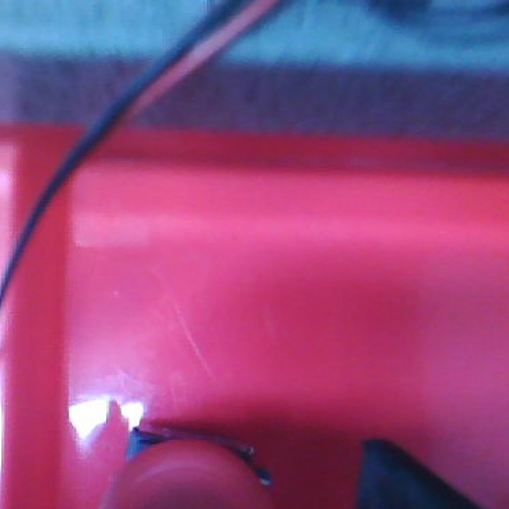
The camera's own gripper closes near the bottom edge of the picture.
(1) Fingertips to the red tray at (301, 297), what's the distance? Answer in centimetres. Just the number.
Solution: 10.2
